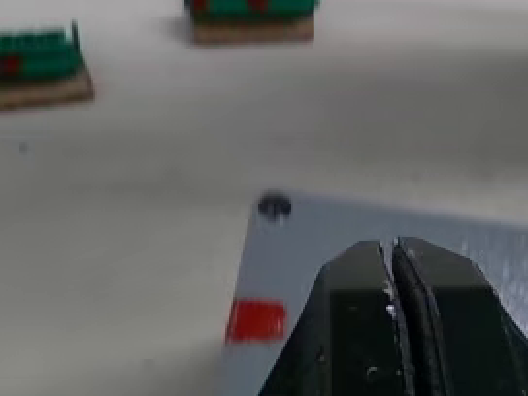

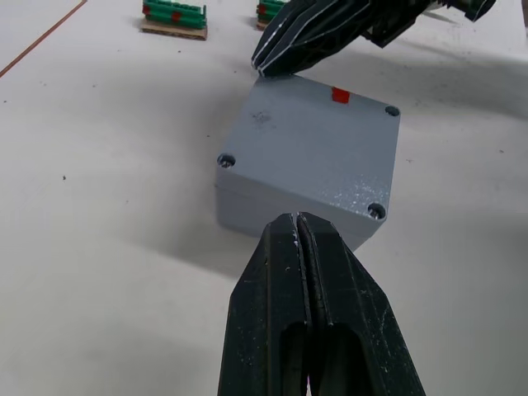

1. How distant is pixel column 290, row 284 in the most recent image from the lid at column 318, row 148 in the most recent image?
roughly 9.2 centimeters
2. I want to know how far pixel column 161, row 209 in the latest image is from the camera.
Estimated at 17.9 centimeters.
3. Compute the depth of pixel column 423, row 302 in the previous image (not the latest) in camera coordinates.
I'd estimate 7.4 centimeters.
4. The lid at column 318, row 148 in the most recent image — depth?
14.6 centimeters.
